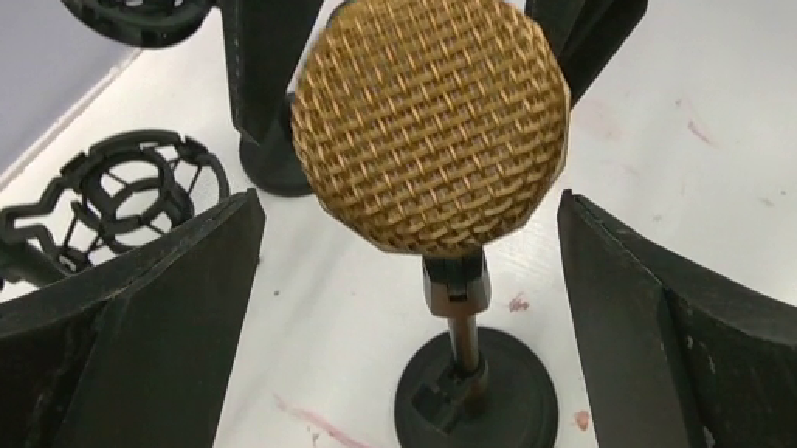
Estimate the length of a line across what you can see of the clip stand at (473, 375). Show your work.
Physical span ≈ 10.6 cm
Edge pixels: (402, 375), (548, 375)
Span in the image = 548 - 402 = 146 px
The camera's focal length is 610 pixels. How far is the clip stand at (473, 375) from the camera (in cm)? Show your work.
Depth = focal length * physical span / span in the image = 610 * 10.6 / 146 = 44.3 cm
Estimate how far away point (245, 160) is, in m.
0.548
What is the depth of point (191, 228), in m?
0.119
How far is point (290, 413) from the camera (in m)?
0.440
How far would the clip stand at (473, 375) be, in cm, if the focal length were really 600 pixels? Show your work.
Depth = focal length * physical span / span in the image = 600 * 10.6 / 146 = 43.6 cm
